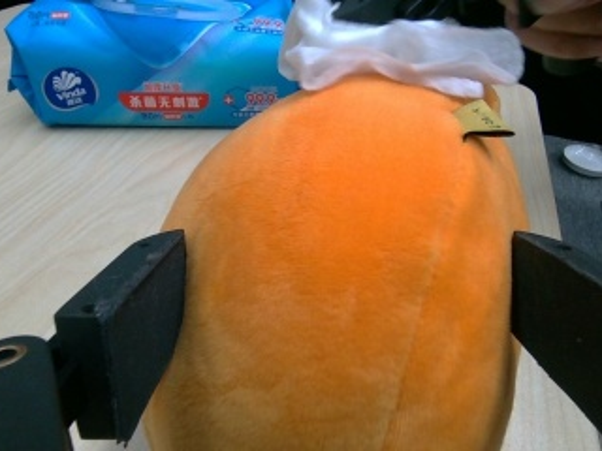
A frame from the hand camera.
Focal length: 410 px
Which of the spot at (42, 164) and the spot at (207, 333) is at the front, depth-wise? The spot at (207, 333)
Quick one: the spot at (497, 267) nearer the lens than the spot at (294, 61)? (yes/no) Yes
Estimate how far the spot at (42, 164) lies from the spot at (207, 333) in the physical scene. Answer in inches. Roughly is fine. 10 inches
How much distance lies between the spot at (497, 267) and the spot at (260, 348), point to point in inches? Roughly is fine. 2 inches
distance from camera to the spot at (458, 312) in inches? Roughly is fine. 3 inches
